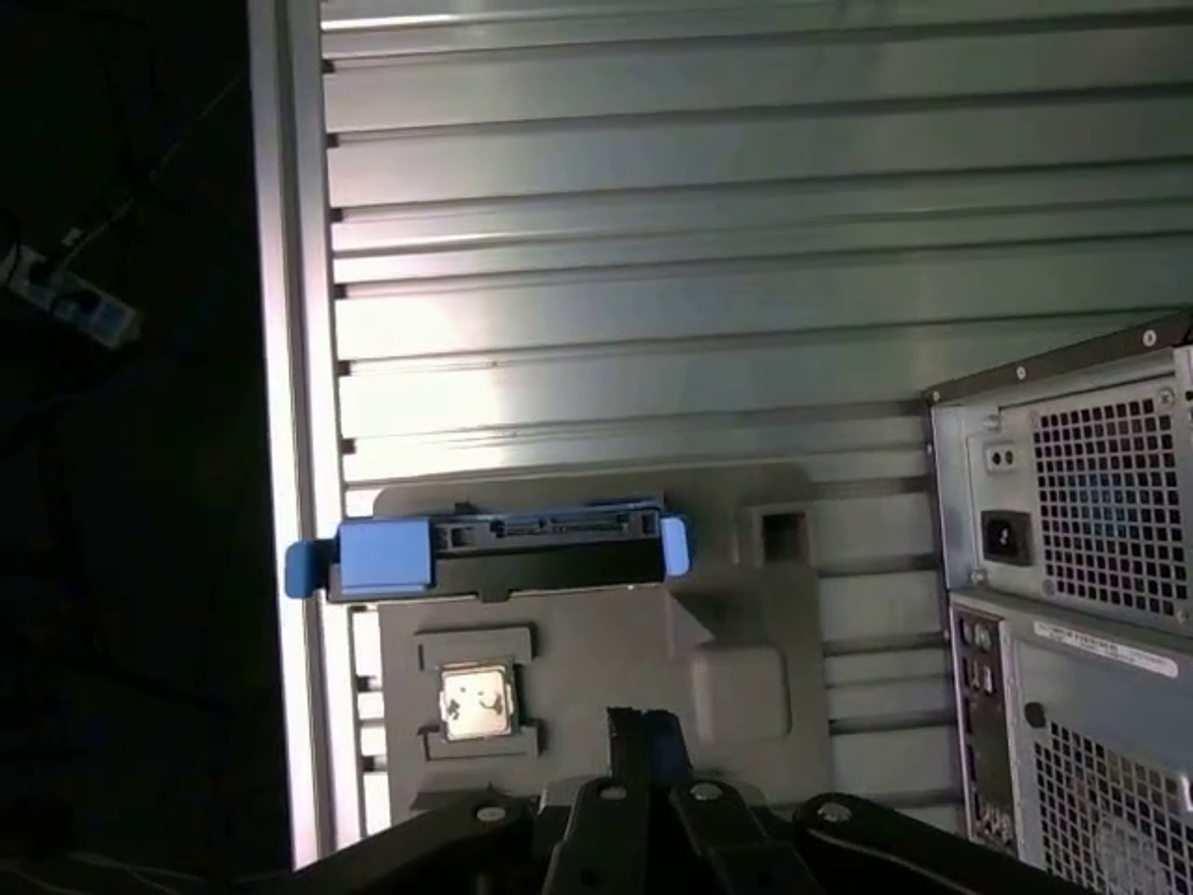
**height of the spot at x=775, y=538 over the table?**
Its height is 2.0cm.

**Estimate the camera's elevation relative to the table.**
It's 37.4cm up.

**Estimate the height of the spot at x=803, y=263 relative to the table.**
Its height is 0.0cm.

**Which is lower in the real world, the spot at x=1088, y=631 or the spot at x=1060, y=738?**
It's the spot at x=1060, y=738.

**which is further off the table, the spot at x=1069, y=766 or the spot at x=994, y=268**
The spot at x=1069, y=766 is higher.

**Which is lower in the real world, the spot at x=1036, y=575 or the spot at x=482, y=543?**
The spot at x=1036, y=575 is lower.

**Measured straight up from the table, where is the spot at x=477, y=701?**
Its height is 1.8cm.

